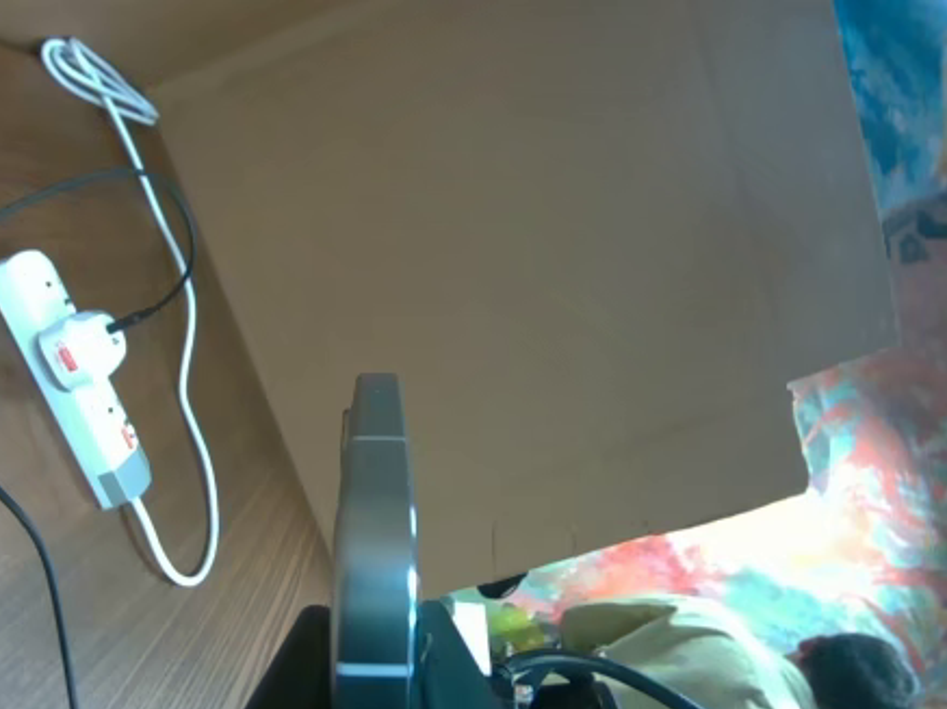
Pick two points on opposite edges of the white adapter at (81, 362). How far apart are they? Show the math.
Actual size ≈ 20.0 cm
Edges: (25, 252), (145, 488)
Apparent size = √((145 - 25)² + (488 - 252)²) = 265 px
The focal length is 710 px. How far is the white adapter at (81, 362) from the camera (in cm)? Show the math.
Depth = focal length · actual size / apparent size = 710 · 20.0 / 265 = 53.6 cm
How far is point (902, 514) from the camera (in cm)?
226.3
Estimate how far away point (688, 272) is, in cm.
83.8
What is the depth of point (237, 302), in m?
0.922
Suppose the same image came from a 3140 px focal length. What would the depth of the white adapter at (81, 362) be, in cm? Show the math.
Depth = focal length · actual size / apparent size = 3140 · 20.0 / 265 = 237.0 cm
